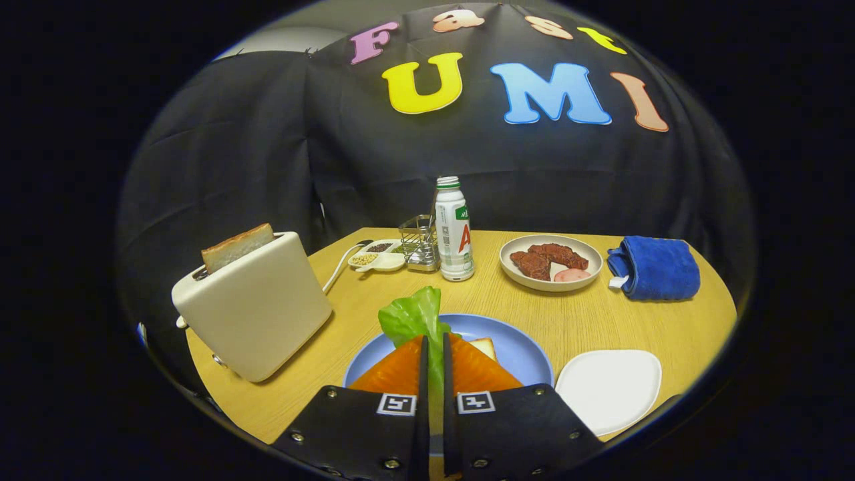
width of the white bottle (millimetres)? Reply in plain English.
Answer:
The white bottle has a width of 54 mm.
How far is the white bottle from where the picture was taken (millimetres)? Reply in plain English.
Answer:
The camera is separated from the white bottle by 340 mm.
